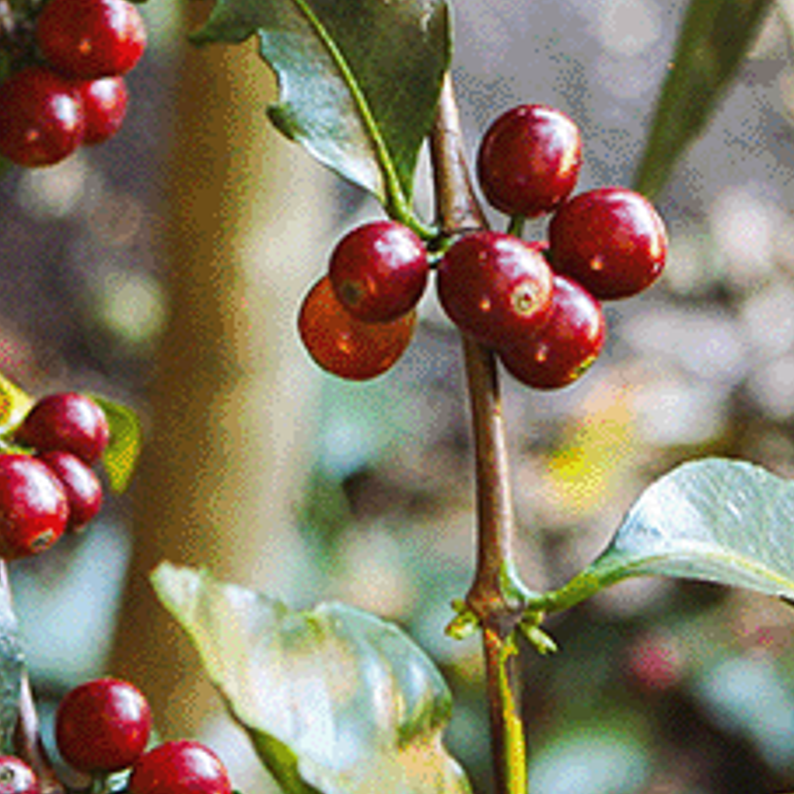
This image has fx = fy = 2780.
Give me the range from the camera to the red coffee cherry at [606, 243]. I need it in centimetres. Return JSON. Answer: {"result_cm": 34.0}
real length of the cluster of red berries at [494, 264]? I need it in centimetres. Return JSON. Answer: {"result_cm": 4.4}
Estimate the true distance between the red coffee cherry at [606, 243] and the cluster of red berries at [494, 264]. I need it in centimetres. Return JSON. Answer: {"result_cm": 2.7}
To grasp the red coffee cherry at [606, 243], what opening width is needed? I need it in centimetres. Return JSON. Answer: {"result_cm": 1.3}
